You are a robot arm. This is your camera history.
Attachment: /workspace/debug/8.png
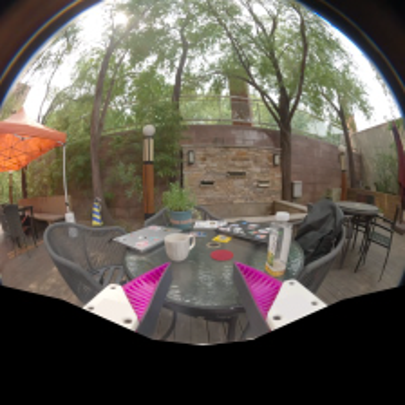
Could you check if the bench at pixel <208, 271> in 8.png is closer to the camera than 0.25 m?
no
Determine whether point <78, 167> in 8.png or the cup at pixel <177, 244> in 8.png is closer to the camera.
the cup at pixel <177, 244> in 8.png
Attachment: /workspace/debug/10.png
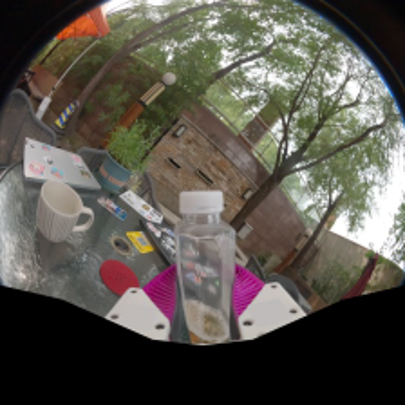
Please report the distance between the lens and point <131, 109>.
Roughly 1.99 m.
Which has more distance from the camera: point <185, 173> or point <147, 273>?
My answer is point <185, 173>.
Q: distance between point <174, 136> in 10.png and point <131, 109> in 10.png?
1.14 m
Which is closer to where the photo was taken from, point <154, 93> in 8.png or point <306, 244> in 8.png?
Closer: point <306, 244> in 8.png
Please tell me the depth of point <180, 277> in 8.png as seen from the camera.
Maybe 0.44 m.
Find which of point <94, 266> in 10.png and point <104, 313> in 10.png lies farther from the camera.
Point <94, 266> in 10.png, by depth.
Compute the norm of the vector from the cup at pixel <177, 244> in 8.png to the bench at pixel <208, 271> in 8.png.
Looks like 0.14 m.
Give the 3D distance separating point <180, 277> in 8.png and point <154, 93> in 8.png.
They're about 3.80 m apart.
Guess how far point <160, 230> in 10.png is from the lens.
Looks like 0.56 m.
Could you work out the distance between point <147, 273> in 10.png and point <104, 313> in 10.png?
It's about 0.18 m.
